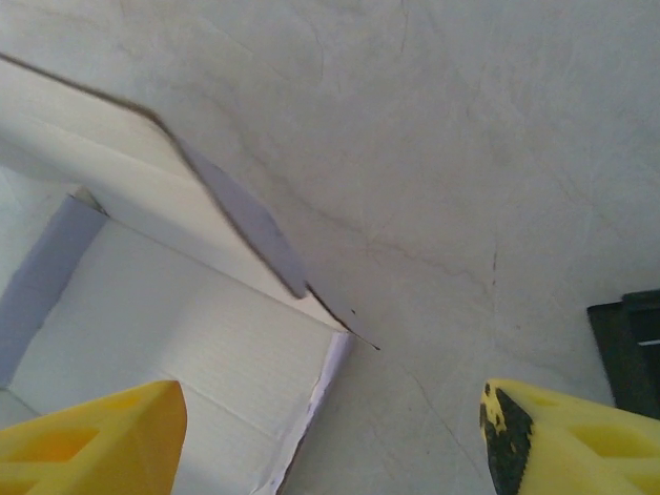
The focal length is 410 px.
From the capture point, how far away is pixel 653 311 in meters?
0.16

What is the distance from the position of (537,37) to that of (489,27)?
29 millimetres

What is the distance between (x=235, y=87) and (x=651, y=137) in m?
0.25

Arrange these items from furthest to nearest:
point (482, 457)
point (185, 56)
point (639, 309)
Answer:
point (185, 56) > point (482, 457) > point (639, 309)

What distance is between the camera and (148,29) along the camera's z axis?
325mm

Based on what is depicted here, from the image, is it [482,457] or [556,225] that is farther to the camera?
[556,225]

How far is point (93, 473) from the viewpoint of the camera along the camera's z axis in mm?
60

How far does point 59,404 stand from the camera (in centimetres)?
25.6

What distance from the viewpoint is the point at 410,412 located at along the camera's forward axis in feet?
0.69

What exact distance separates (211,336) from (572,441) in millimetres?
211

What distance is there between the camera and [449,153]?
0.788ft

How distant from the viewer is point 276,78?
0.28 m

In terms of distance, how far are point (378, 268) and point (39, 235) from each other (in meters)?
0.25

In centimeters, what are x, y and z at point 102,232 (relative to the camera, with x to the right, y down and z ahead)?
(-15.8, -1.0, 28.3)

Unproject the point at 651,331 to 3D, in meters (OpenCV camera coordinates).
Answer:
(0.124, 0.033, 0.160)

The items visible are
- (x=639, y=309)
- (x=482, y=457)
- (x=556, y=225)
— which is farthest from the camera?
(x=556, y=225)

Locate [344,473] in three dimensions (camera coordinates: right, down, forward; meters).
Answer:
(0.007, 0.115, 0.208)

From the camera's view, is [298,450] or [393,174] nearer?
[298,450]

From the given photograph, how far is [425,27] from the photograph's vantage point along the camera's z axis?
10.49 inches

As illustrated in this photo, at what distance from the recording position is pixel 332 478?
209 millimetres

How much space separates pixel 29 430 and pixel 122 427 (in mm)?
16
